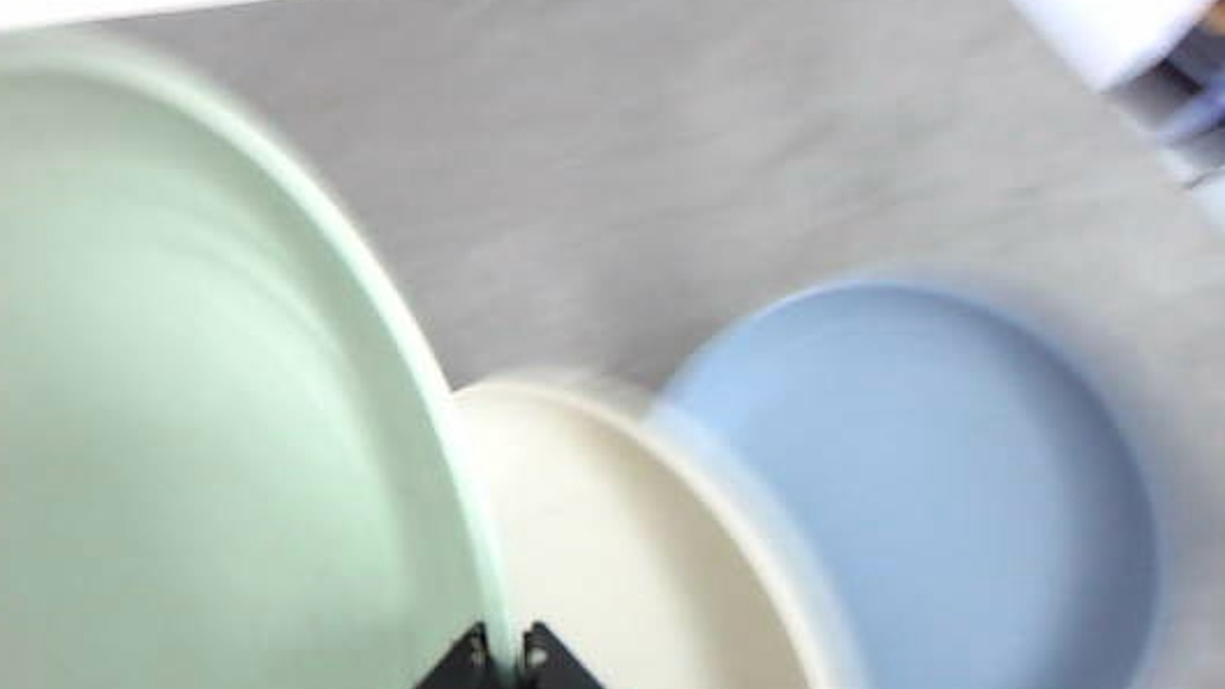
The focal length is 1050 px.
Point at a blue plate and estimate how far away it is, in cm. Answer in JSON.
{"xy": [964, 486], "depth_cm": 38.6}
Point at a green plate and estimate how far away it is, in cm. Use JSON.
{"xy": [116, 528], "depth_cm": 16.6}
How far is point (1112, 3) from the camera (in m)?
1.12
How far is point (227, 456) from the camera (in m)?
0.16
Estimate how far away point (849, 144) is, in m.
0.68
